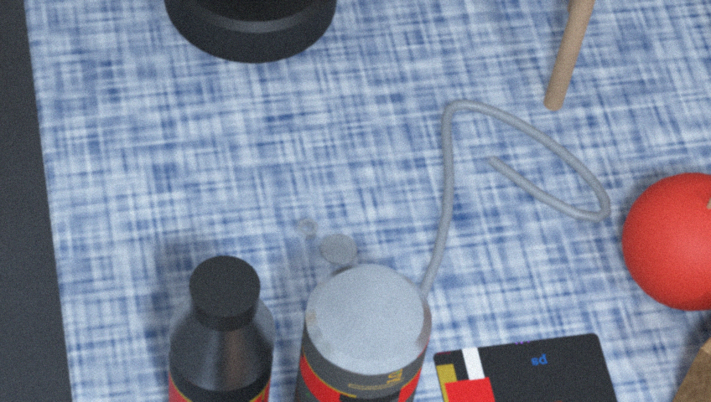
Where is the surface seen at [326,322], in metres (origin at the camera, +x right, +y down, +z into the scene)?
(-0.012, 0.050, 0.724)

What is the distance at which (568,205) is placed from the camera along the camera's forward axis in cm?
92.4

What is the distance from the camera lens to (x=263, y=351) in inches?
29.97

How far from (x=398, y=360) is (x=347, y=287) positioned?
3.9 cm

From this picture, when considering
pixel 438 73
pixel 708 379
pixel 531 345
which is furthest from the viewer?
pixel 438 73

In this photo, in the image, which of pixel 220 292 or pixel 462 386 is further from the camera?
pixel 462 386

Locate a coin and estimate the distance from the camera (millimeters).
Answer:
[339,249], 900 millimeters

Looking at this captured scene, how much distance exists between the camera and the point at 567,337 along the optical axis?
885mm

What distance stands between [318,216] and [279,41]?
103 millimetres

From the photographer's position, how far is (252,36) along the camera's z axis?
93.9cm

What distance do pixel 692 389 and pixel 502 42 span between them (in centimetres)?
24.5

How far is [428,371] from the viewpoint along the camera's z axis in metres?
0.868

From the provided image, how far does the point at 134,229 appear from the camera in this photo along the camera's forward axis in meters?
0.898

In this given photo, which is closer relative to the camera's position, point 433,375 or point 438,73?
point 433,375

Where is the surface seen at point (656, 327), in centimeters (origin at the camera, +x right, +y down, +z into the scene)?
(15.3, 6.4, 89.4)

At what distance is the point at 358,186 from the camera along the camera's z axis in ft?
3.035

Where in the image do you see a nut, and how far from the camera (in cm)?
[308, 224], 90.6 cm

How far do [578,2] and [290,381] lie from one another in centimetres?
24.0

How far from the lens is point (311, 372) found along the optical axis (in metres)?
0.742
